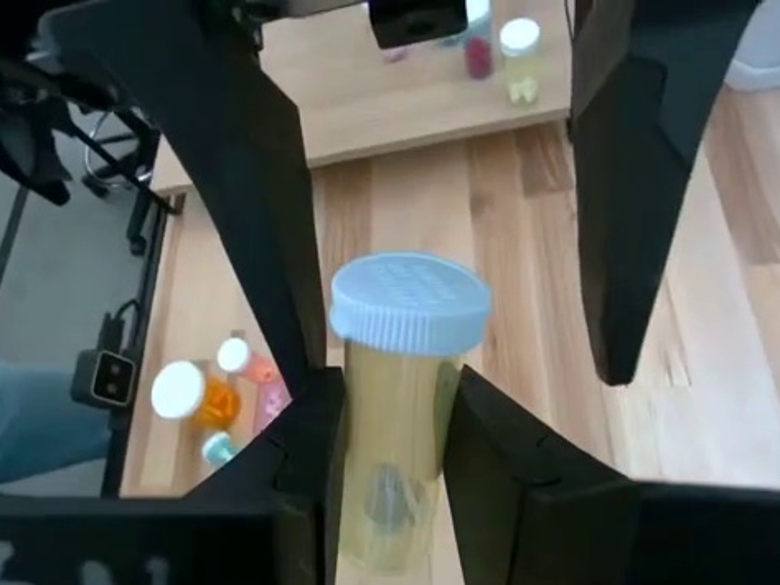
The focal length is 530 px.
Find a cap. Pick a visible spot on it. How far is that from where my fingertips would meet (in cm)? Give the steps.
Where the fingertips would meet: at (381, 390), depth ≈ 10.9 cm
Cap: at (411, 299), depth ≈ 7.8 cm
Forward = object depth − fingertip depth = 7.8 − 10.9 = -3.1 cm
Right of the fingertips ≈ 0.2 cm
Down from the fingertips ≈ -1.9 cm
Total distance = √(forward² + right² + down²) = √((-3.1)² + 0.2² + (-1.9)²) = 3.6 cm
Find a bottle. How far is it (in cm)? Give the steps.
Pixel: (195, 396)
Edges: (152, 384), (239, 404)
Size in pixels = √((239 − 152)² + (404 − 384)²) = 89 px
Actual size ≈ 7.3 cm
Distance = focal length × actual size / size in pixels = 530 × 7.3 / 89 = 43.5 cm
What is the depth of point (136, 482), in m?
0.467
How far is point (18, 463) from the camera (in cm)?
73.8
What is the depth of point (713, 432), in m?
0.328
